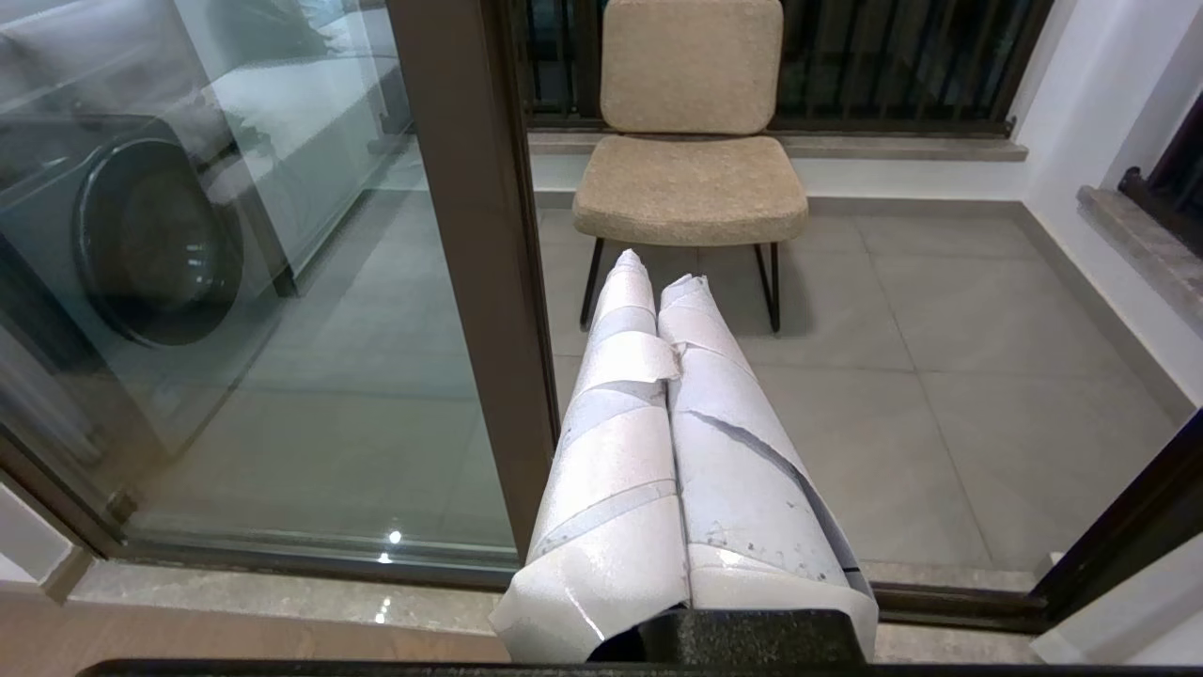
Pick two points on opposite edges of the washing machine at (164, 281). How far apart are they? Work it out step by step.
Physical size ≈ 39.8 cm
Edges: (39, 116), (239, 380)
Size in the image = √((239 − 39)² + (380 − 116)²) = 331 px
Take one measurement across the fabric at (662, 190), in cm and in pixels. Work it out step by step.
Physical size ≈ 63.5 cm
Edges: (578, 190), (804, 192)
Size in the image = √((804 − 578)² + (192 − 190)²) = 226 px
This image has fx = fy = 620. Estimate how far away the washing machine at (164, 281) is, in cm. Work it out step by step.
Distance from the camera = focal length × physical size ÷ size in the image = 620 × 39.8 ÷ 331 = 74.5 cm
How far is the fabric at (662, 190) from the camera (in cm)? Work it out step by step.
Distance from the camera = focal length × physical size ÷ size in the image = 620 × 63.5 ÷ 226 = 174.2 cm
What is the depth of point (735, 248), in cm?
223.7
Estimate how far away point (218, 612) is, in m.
1.24
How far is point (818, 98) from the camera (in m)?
2.24
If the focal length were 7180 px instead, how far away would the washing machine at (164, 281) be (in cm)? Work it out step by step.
Distance from the camera = focal length × physical size ÷ size in the image = 7180 × 39.8 ÷ 331 = 863.3 cm
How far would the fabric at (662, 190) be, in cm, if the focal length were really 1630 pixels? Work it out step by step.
Distance from the camera = focal length × physical size ÷ size in the image = 1630 × 63.5 ÷ 226 = 458.0 cm
